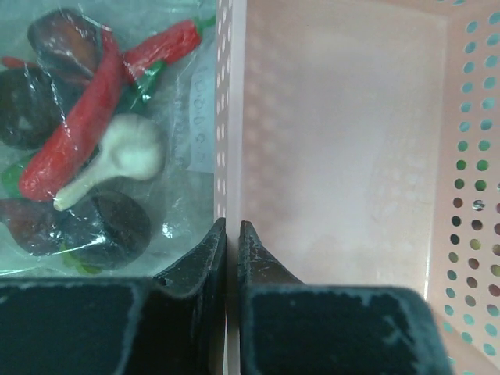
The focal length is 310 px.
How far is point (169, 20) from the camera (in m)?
0.293
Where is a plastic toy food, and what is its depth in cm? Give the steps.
Location: (37, 98)
Edges: (41, 69), (41, 146)
Size in the image = 146 - 69 = 77 px
Real size ≈ 5.9 cm
Distance from the camera = focal length × real size / size in the image = 310 × 5.9 / 77 = 23.8 cm
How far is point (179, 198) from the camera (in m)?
0.295
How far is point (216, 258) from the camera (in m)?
0.095
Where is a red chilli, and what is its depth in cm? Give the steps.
Location: (73, 141)
Edges: (36, 200), (119, 52)
Size in the image = √((119 - 36)² + (200 - 52)²) = 170 px
Real size ≈ 13.6 cm
Distance from the camera = focal length × real size / size in the image = 310 × 13.6 / 170 = 24.8 cm
